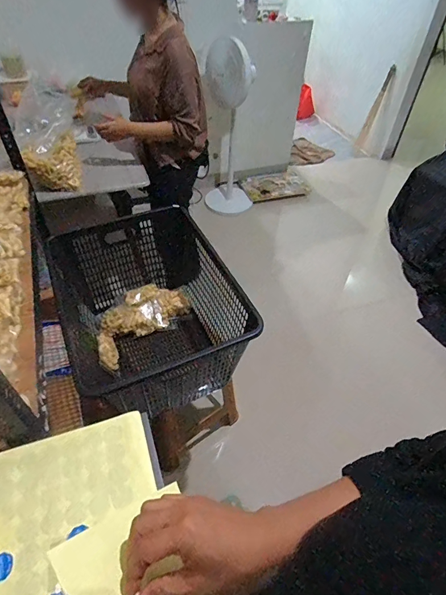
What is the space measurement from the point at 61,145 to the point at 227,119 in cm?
110.5

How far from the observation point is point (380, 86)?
2.126 m

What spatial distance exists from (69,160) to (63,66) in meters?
0.732

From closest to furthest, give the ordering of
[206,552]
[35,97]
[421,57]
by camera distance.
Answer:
1. [206,552]
2. [35,97]
3. [421,57]

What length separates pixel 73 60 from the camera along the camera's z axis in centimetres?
155.8

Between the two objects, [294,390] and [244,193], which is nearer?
[294,390]

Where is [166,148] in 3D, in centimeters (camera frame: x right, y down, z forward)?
(-19.5, -52.1, 127.5)

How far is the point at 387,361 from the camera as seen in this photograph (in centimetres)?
185.0

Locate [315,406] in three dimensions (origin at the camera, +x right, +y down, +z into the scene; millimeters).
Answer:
(527, 621, 2082)

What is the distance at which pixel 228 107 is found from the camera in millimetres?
1905

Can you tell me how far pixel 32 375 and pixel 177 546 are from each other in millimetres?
461

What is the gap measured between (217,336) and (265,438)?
110.3cm

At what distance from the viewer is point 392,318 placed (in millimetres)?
1781

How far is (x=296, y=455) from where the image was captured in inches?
77.78

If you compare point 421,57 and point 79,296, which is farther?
point 421,57

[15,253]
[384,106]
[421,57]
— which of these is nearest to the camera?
[15,253]

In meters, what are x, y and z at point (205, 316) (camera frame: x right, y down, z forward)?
(-0.058, 0.061, 1.179)

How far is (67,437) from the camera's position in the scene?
53.7 cm

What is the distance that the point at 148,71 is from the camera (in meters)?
1.129

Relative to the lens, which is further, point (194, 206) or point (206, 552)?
point (194, 206)

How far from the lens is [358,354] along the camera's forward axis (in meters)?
1.918

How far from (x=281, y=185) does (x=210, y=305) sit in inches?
58.35

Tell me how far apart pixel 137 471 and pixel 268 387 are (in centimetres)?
158.0
